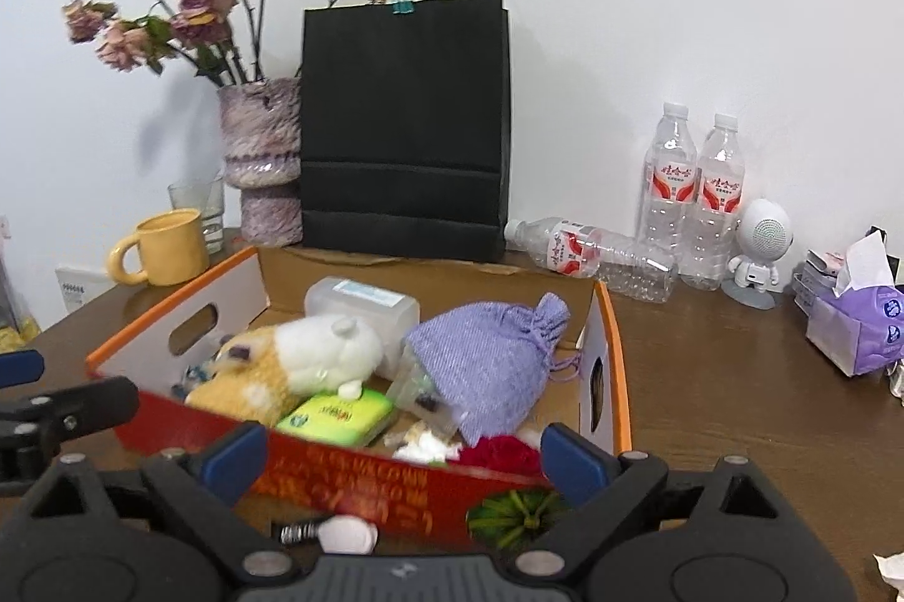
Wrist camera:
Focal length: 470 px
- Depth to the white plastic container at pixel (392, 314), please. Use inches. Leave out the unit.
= 13.1
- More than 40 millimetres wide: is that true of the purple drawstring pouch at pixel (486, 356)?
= yep
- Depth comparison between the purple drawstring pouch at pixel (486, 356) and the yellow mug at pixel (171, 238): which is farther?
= yellow mug
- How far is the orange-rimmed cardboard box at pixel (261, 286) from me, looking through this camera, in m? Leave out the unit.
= 0.456
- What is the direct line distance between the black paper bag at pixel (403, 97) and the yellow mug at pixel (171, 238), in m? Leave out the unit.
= 0.328
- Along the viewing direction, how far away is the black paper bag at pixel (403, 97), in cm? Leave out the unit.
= 48.5
